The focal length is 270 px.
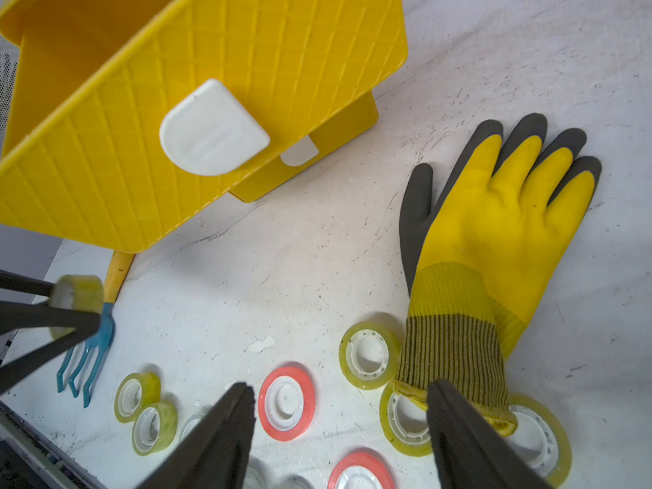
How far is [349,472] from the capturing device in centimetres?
21.1

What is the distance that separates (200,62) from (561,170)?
23.8 centimetres

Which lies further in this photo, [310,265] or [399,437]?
[310,265]

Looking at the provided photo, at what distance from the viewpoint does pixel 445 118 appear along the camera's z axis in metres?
0.28

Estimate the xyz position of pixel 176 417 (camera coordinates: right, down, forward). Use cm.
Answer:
(-15.5, 16.8, 29.6)

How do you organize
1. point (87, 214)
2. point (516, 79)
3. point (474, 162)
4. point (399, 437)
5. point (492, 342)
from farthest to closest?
point (516, 79) → point (474, 162) → point (399, 437) → point (492, 342) → point (87, 214)

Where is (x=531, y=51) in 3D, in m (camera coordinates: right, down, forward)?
(0.204, -0.178, 0.258)

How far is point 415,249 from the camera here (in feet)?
0.73

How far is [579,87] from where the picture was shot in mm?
230

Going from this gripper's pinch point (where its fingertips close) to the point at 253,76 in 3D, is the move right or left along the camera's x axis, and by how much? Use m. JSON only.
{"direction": "left", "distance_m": 0.033}

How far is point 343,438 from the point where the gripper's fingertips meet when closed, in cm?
16.2

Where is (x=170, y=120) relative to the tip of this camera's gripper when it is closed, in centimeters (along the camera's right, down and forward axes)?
(-6.2, -9.1, 0.6)

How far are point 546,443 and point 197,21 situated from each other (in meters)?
0.26

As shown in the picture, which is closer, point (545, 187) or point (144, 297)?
point (545, 187)

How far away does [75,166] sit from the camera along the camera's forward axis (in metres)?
0.11

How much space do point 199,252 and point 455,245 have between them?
1.015ft

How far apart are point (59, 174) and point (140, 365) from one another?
0.31 meters

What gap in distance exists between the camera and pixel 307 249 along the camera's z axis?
0.971ft

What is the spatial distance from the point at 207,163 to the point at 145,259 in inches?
14.06

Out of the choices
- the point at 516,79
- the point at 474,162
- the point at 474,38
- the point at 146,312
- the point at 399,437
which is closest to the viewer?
the point at 399,437

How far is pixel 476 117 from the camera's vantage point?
0.858 feet

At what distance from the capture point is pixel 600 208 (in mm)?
198

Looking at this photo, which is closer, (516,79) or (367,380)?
(367,380)

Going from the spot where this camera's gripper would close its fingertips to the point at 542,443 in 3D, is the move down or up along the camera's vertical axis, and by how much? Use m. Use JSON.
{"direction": "down", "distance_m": 0.068}

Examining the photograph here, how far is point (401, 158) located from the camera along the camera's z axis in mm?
283

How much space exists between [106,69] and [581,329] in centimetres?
28.5

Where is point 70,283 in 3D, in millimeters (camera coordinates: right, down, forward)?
(-195, 28, 218)
